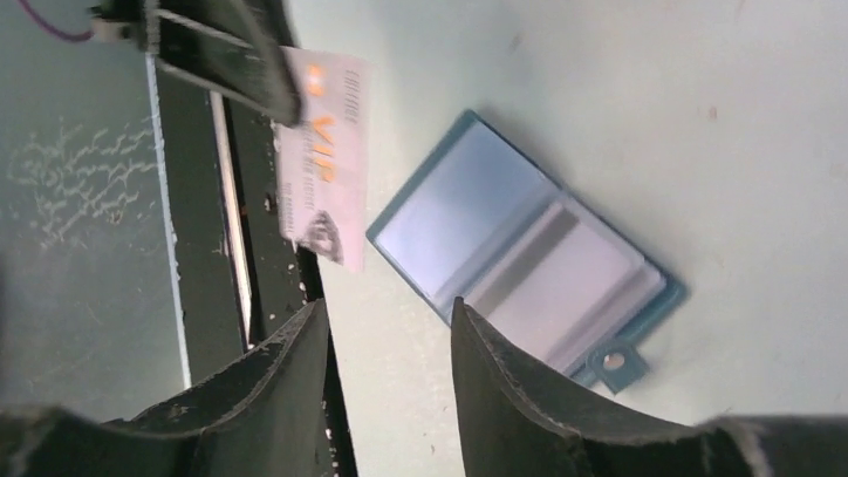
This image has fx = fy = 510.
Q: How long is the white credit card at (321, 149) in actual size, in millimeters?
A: 84 mm.
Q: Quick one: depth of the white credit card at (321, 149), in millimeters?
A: 205 mm.
